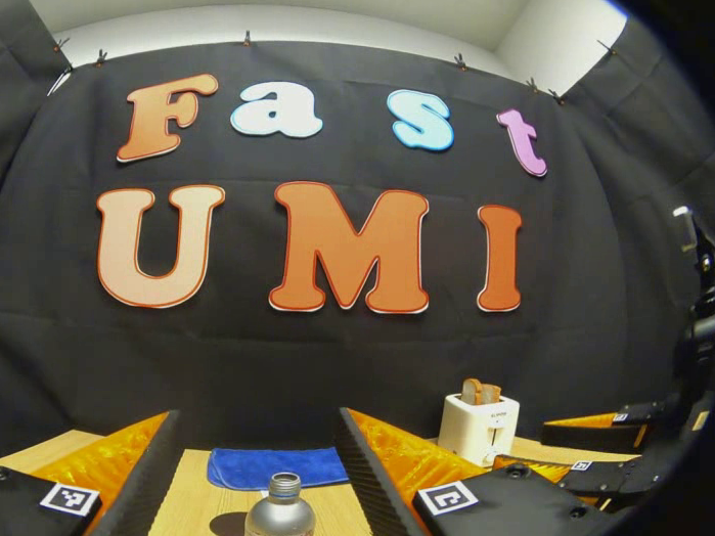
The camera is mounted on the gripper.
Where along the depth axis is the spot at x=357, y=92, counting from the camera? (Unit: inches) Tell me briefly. The spot at x=357, y=92 appears at a camera distance of 33.6 inches.
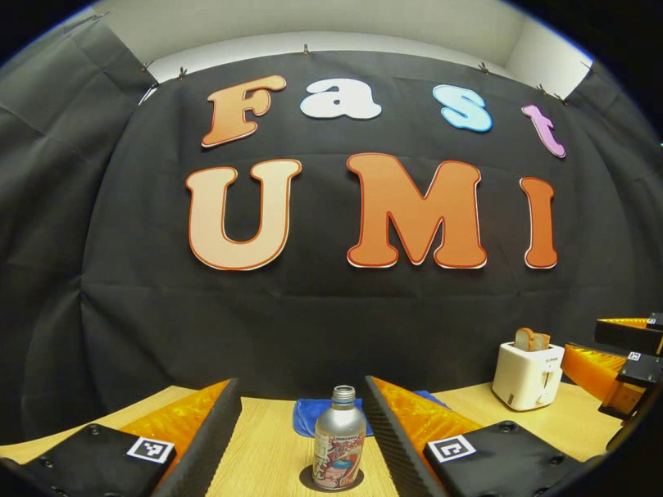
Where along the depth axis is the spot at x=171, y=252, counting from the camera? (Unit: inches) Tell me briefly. The spot at x=171, y=252 appears at a camera distance of 24.2 inches.
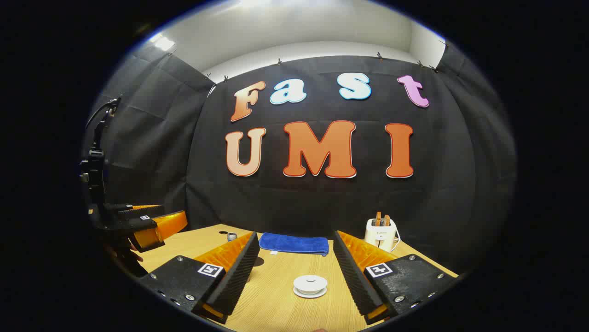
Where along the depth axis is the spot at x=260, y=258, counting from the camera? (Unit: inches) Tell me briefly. The spot at x=260, y=258 appears at a camera distance of 18.6 inches.
